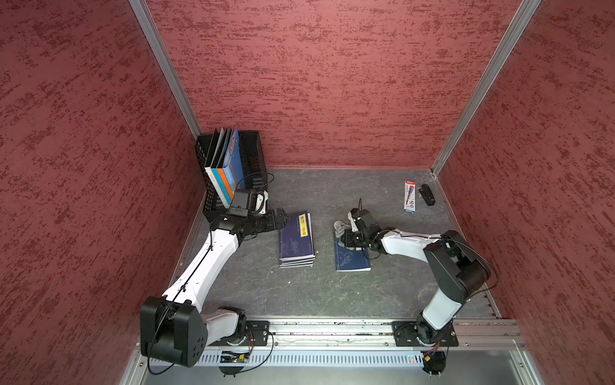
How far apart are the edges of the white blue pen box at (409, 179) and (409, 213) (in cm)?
19.2
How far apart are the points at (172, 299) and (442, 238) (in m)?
0.57
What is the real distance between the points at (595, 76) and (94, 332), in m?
1.39
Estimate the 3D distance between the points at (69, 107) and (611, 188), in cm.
124.9
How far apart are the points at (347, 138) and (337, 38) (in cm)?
42.9
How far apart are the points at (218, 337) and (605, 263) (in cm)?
93.0
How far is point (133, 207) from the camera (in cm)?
71.5
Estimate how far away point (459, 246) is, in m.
0.51
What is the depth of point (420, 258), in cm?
57.0
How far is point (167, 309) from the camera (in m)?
0.43
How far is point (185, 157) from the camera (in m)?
0.97
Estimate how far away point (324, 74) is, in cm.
87.5
